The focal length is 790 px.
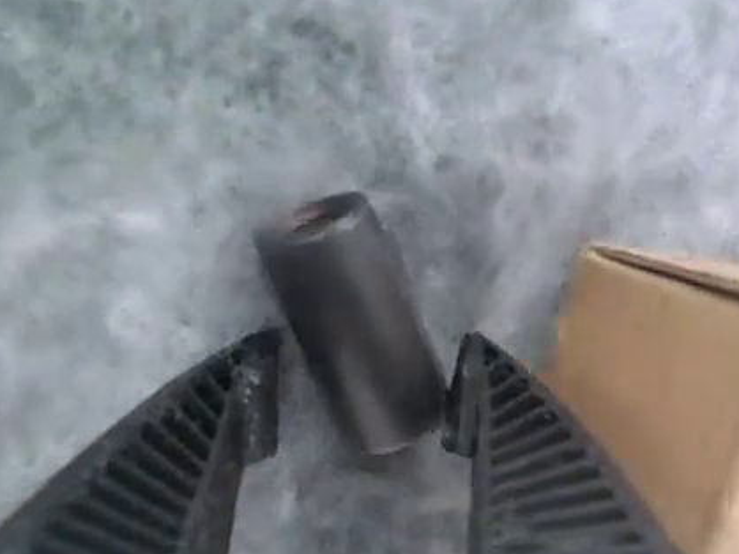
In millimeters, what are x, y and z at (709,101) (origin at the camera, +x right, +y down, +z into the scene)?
(65, -33, 152)

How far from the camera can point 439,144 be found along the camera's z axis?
12.8 centimetres

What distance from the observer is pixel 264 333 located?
120 mm

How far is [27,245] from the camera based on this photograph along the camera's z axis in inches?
4.15

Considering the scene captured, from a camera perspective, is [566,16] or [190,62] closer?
[190,62]

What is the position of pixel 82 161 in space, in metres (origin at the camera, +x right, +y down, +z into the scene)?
(-0.039, -0.016, 0.106)

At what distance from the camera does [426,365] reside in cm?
12.0

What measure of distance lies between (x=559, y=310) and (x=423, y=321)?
27mm

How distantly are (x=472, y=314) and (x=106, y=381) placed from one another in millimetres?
59

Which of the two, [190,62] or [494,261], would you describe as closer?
[190,62]

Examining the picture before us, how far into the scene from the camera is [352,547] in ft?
0.44

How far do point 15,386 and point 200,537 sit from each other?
0.04 m

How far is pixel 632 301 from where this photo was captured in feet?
0.41

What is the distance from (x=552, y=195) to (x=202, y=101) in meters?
0.06

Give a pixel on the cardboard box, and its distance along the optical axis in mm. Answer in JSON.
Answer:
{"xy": [722, 411], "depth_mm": 104}

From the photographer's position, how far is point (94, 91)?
105 millimetres

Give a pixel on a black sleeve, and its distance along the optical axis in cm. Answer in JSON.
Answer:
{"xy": [349, 312], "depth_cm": 11.2}

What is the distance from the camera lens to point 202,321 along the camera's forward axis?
0.383ft
